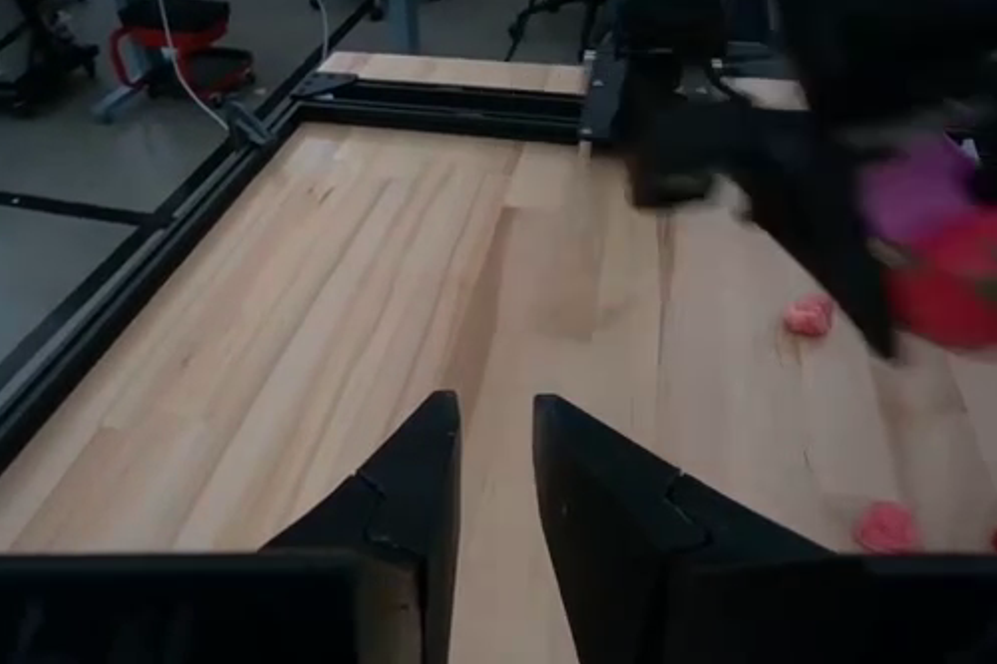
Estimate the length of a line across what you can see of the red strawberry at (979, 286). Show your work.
True size: about 4.4 cm
Edges: (979, 210), (979, 347)
Size in the image = 347 - 210 = 137 px
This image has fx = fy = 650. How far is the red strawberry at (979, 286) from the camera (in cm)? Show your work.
Distance from the camera = focal length * true size / size in the image = 650 * 4.4 / 137 = 20.9 cm
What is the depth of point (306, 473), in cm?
39.0
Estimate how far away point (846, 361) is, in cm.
43.3
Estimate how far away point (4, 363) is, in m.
1.83
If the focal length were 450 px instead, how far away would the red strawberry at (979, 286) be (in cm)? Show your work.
Distance from the camera = focal length * true size / size in the image = 450 * 4.4 / 137 = 14.5 cm
